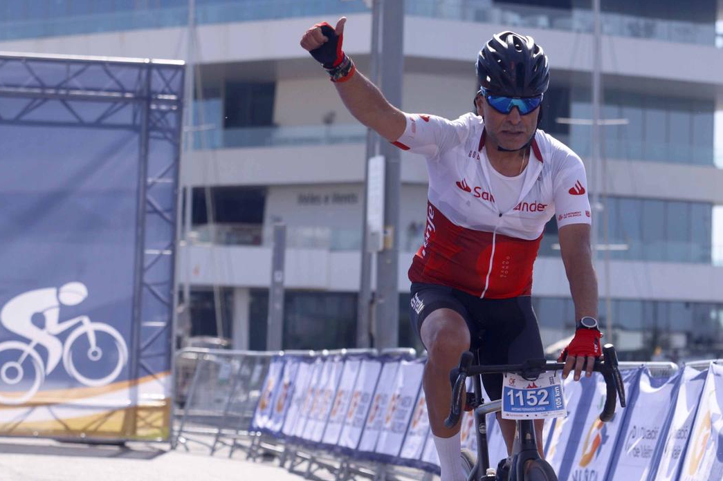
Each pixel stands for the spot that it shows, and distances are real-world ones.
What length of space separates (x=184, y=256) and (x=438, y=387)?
158 ft

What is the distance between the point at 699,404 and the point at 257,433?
42.4ft

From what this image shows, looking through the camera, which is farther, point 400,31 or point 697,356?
point 697,356

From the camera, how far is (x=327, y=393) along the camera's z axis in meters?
18.4

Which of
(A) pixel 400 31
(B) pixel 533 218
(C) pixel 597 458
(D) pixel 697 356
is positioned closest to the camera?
(B) pixel 533 218

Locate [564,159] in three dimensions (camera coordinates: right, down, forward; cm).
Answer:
(72, -28, 559)

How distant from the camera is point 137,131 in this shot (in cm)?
2215

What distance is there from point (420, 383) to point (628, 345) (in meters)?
40.2

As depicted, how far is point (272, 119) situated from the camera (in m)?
57.4

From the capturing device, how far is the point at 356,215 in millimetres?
55354

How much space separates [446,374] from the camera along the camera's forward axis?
5394 millimetres

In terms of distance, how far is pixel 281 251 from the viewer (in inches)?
1252

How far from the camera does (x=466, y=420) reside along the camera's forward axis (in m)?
11.3

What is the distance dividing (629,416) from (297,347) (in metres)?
44.3

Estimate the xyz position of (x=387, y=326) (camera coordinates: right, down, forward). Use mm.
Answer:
(332, 1085, 20062)

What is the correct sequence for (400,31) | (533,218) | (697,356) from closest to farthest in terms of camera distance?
(533,218), (400,31), (697,356)

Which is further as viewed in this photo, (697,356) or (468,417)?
(697,356)

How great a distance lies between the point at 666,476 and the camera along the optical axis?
962 cm

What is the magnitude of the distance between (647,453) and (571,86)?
146ft

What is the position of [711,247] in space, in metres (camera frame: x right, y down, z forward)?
(12.30, 0.25, 55.30)

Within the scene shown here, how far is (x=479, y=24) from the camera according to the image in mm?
51637

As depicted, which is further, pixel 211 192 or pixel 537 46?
pixel 211 192

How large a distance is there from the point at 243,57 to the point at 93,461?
35099 millimetres
